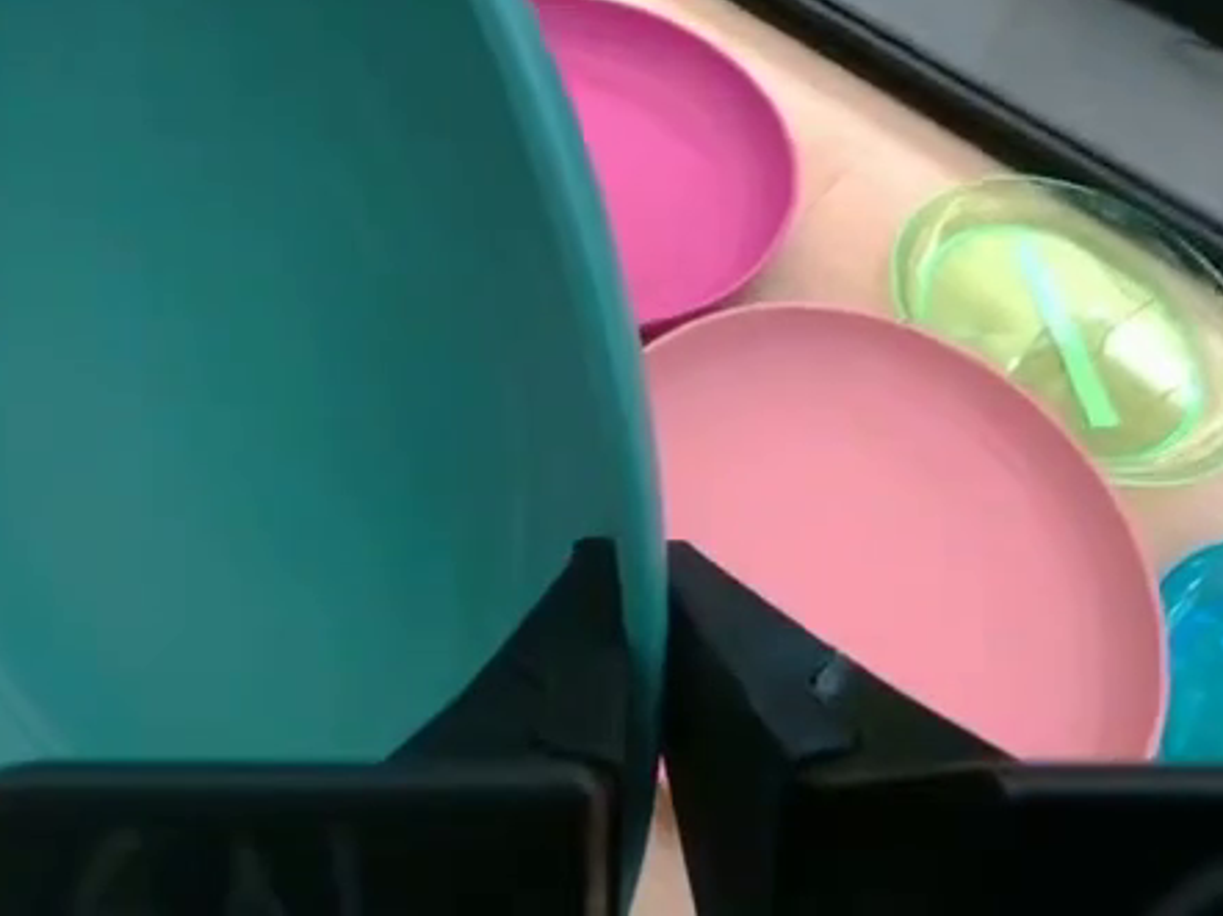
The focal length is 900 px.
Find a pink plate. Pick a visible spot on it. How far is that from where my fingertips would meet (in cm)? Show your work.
Where the fingertips would meet: pixel (632, 575), depth ≈ 10.9 cm
Pink plate: pixel (881, 485), depth ≈ 32.5 cm
Forward = object depth - fingertip depth = 32.5 - 10.9 = 21.6 cm
Right of the fingertips ≈ 11.2 cm
Down from the fingertips ≈ 0.4 cm
Straight-line distance = sqrt(forward^2 + right^2 + down^2) = sqrt(21.6^2 + 11.2^2 + 0.4^2) = 24.3 cm
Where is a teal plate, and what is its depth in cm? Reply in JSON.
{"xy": [148, 347], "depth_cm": 15.1}
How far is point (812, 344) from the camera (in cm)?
33.1
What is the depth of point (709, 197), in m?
0.381
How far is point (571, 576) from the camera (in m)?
0.093
